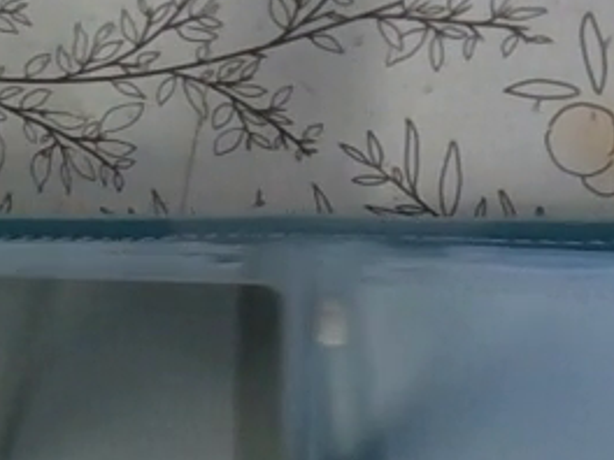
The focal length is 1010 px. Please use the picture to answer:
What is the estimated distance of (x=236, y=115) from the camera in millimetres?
142

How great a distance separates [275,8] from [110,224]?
3.8cm

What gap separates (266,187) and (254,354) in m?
0.024

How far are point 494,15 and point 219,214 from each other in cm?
4.4

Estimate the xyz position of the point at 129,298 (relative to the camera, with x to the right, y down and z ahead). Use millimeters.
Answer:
(-26, 10, 145)

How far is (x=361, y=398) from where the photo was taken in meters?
0.147

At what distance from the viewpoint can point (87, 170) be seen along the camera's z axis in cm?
14.6

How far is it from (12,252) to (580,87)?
0.264 ft

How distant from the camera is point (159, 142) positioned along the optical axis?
144mm

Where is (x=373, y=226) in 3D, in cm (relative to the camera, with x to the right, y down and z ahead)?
(0.9, 0.0, 14.4)

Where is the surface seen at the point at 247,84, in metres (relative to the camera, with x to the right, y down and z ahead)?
(-0.008, -0.019, 0.141)

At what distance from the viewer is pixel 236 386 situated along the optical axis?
5.80 inches

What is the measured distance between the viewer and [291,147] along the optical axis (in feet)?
0.467

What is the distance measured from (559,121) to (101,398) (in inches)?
2.96

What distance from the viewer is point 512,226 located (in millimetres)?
142

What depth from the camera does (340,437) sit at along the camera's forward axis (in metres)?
0.149

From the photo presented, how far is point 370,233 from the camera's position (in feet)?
0.470

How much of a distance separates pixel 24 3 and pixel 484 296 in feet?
0.247
